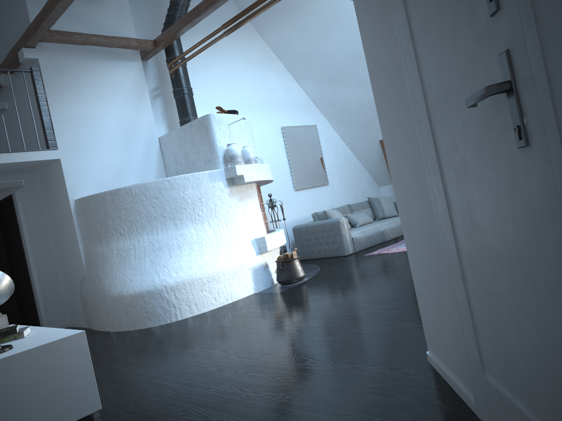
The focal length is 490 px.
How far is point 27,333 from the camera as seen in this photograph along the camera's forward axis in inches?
124

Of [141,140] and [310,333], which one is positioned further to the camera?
[141,140]

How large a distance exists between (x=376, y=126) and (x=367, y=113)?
1.17 ft

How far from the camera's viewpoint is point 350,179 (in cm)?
1013

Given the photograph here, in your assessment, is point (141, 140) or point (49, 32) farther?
point (141, 140)

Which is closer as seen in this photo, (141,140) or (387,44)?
(387,44)

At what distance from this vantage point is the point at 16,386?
8.40 feet

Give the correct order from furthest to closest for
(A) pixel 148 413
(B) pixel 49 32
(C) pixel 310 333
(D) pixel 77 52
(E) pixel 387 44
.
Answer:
(D) pixel 77 52 → (B) pixel 49 32 → (C) pixel 310 333 → (A) pixel 148 413 → (E) pixel 387 44

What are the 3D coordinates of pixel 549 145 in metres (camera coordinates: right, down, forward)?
(0.54, -0.13, 0.97)

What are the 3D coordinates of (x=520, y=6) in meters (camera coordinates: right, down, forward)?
(0.48, -0.41, 0.97)

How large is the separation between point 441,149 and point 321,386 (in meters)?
1.48

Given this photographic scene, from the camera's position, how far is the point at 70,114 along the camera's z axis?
608 centimetres

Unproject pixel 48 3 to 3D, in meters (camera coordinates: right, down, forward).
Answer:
(-2.46, -2.19, 5.14)

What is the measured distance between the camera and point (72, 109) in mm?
6104

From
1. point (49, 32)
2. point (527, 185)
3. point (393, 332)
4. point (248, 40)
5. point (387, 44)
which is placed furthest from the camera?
point (248, 40)

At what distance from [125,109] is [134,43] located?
0.90 m

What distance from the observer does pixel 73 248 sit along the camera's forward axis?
6048 mm

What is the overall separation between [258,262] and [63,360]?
3583 mm

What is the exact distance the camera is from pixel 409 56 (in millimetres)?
1789

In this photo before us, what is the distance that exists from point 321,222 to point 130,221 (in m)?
3.32

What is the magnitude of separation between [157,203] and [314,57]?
458cm

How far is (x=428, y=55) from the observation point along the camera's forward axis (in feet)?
5.25

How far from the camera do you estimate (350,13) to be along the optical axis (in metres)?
7.80
